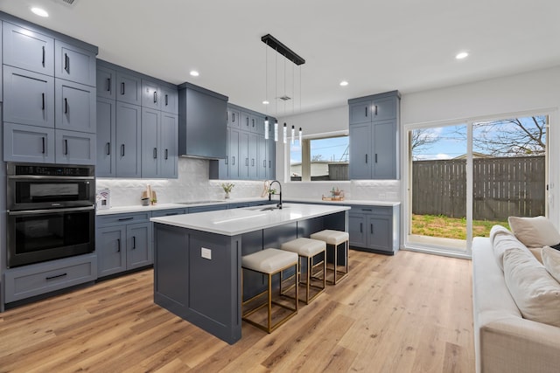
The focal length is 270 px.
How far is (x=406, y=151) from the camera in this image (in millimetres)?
4887

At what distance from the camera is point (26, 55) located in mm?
2689

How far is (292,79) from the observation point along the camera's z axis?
4125mm

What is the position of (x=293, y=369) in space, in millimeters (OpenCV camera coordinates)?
(90, 1215, 1757)

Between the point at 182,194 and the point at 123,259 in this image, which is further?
the point at 182,194

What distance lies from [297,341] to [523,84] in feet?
15.5

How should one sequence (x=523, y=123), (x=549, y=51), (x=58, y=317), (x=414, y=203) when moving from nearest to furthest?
1. (x=58, y=317)
2. (x=549, y=51)
3. (x=523, y=123)
4. (x=414, y=203)

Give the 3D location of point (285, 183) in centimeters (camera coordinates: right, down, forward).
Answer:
(14, -9, 662)

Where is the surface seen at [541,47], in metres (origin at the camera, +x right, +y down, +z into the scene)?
(3.11, -1.66, 3.16)

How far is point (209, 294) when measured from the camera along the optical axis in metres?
2.19

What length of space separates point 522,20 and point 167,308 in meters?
4.50

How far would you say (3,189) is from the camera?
101 inches

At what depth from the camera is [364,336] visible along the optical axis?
84.4 inches

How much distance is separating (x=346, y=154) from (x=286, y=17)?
141 inches

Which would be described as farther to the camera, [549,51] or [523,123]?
[523,123]

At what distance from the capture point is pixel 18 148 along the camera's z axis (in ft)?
8.64

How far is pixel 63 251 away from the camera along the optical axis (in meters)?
2.94

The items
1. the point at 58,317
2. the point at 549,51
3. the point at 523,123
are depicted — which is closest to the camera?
the point at 58,317

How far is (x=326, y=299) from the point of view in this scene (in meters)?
2.82

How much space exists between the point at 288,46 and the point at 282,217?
204cm

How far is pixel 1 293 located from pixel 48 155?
4.60 ft

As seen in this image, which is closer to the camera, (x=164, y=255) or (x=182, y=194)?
(x=164, y=255)

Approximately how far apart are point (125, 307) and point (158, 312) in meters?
0.38
